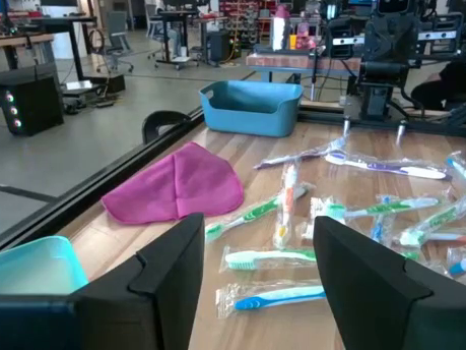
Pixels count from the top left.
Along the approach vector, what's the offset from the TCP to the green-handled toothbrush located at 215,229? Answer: approx. 24.4 centimetres
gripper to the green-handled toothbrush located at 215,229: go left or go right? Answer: left
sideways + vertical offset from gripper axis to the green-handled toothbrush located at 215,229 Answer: 2.8 centimetres left, 13.0 centimetres down
